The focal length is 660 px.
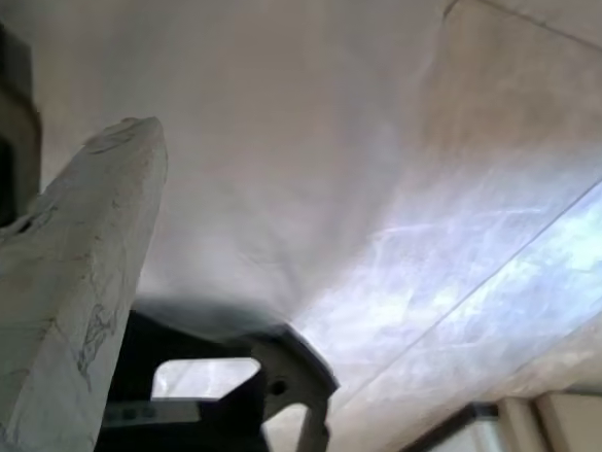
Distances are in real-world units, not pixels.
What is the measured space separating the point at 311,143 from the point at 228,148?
0.09 meters

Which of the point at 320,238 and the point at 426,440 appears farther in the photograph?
the point at 426,440

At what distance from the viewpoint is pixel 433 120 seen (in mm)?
764

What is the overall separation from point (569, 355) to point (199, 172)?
41.09 inches

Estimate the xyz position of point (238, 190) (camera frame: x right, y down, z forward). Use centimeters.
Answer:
(-7.5, -4.3, 82.0)

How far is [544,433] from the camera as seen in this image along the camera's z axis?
5.341 ft

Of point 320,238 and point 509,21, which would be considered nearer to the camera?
point 509,21

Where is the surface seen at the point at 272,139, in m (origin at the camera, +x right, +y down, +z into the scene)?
(-0.031, -0.098, 0.755)

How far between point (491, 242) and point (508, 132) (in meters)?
0.25

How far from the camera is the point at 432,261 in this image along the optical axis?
1011mm

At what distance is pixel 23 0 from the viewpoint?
0.58 metres

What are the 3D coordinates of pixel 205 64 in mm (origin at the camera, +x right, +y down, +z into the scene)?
(-92, -158, 655)

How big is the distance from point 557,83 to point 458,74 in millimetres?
129

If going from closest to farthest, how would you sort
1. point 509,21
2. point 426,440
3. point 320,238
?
point 509,21
point 320,238
point 426,440

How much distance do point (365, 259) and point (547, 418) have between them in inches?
36.41

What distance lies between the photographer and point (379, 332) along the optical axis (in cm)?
117.2

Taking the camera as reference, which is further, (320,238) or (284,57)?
(320,238)

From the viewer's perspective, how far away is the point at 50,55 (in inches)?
24.63

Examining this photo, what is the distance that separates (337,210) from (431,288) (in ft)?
0.96

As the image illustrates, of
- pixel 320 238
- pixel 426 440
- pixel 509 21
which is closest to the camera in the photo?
pixel 509 21

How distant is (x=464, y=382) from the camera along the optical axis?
4.745ft

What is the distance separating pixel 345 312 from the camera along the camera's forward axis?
3.578 ft

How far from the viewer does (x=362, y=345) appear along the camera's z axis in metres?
1.20
